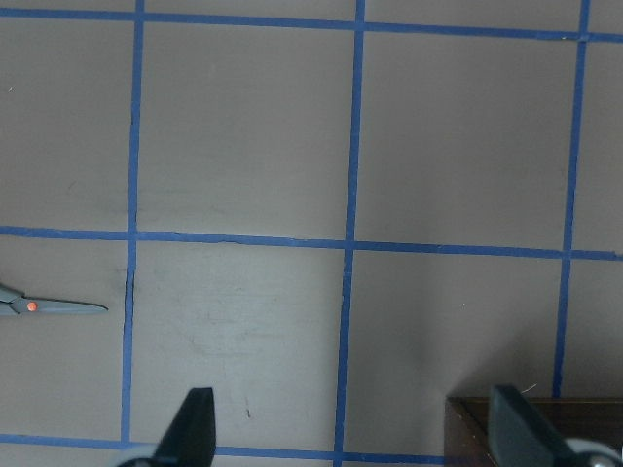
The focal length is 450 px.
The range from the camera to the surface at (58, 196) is 20in.
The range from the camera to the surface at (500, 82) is 19in.
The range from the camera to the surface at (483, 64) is 19in.
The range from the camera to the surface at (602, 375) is 20in.
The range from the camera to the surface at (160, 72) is 19in.
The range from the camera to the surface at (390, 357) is 20in.
